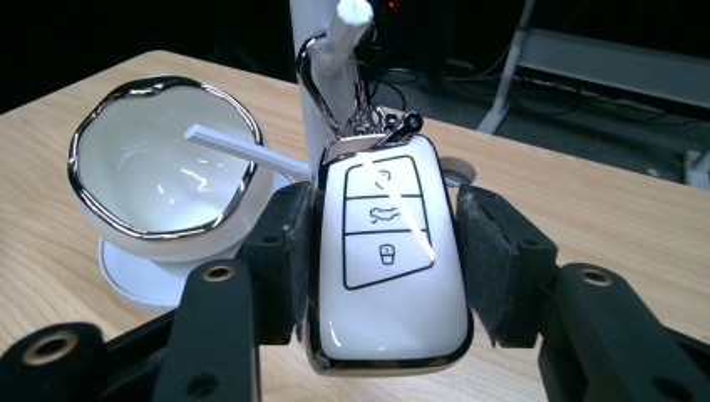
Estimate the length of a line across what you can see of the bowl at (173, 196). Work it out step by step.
True size ≈ 12.5 cm
Edges: (147, 79), (190, 260)
Size in pixels = √((190 - 147)² + (260 - 79)²) = 186 px
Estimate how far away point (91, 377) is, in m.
0.05
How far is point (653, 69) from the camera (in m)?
1.27
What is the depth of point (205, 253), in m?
0.25
